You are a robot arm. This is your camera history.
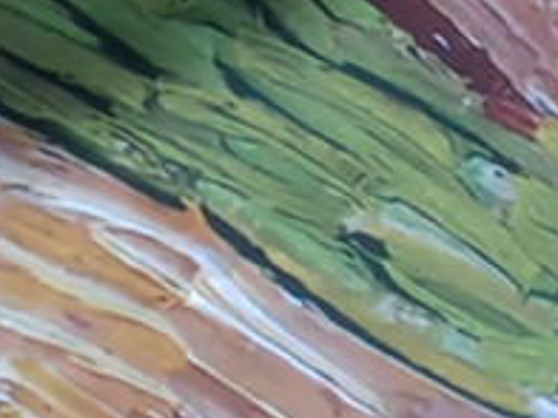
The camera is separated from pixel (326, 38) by 0.270 m.
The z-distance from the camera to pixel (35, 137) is 0.276 m.
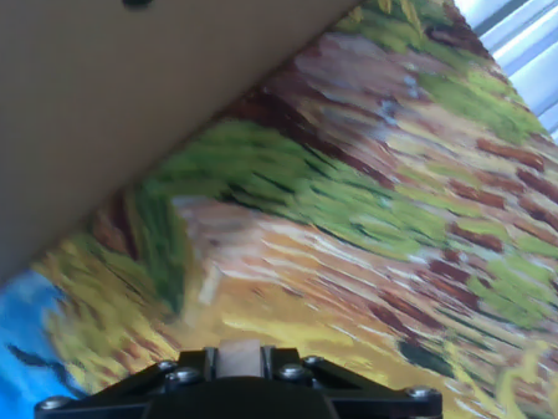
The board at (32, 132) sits 0.355 m from the camera.
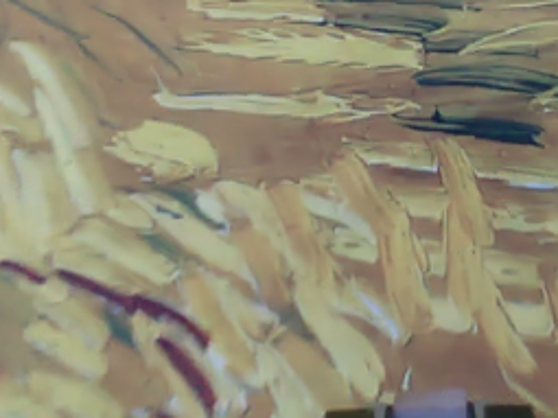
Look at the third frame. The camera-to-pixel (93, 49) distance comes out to 0.365 m.
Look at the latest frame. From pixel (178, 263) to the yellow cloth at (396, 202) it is 0.081 m.
